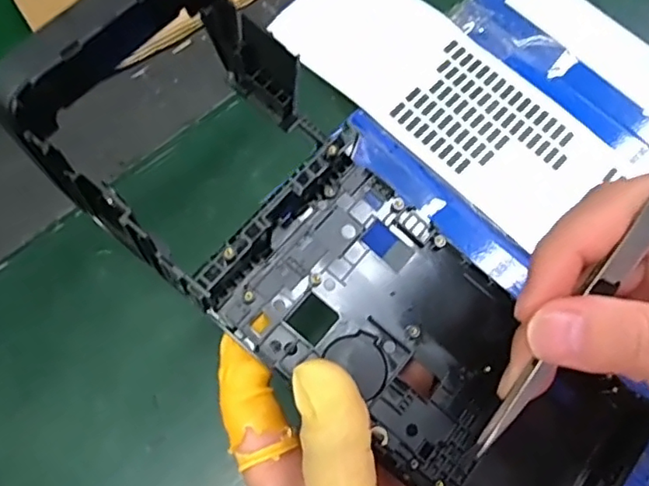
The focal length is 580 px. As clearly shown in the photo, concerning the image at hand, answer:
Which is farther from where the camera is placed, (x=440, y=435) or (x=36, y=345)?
(x=36, y=345)

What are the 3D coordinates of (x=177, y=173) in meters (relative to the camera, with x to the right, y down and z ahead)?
(-0.069, -0.032, 0.283)

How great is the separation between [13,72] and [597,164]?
0.23 m

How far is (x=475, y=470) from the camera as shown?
0.585 ft

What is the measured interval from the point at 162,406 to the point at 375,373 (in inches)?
4.35

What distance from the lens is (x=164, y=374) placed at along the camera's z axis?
255 millimetres

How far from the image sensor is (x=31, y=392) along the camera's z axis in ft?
0.84

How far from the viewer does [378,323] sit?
19.1 centimetres

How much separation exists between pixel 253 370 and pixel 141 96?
0.17 meters

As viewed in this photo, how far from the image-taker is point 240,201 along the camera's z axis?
27.7cm

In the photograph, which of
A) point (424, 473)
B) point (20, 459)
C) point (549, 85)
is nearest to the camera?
point (424, 473)

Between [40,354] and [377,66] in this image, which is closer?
[40,354]

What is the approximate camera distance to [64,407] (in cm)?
25.1

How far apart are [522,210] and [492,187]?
0.02m

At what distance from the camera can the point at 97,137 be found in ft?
0.94

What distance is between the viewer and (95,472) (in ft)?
0.80

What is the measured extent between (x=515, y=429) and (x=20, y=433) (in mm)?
204

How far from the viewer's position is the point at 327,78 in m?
0.29

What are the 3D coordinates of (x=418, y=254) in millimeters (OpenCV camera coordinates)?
(33, 4, 201)

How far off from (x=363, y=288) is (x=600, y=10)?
0.689ft

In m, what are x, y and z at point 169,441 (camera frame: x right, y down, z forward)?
(-0.065, 0.085, 0.245)

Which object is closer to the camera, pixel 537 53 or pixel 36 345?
pixel 36 345

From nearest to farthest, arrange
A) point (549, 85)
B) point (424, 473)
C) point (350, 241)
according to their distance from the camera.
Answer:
1. point (424, 473)
2. point (350, 241)
3. point (549, 85)
